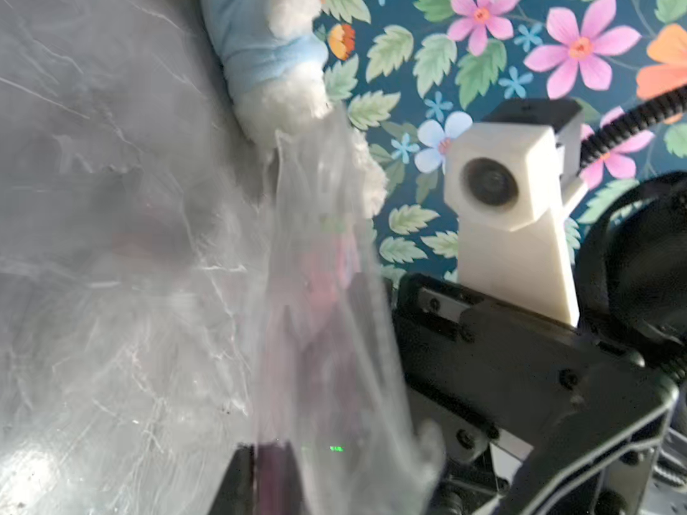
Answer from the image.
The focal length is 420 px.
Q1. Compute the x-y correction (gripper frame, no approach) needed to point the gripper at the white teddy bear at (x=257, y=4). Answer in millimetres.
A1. left: 27 millimetres, up: 88 millimetres

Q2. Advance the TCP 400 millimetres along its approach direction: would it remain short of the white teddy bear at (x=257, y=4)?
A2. no

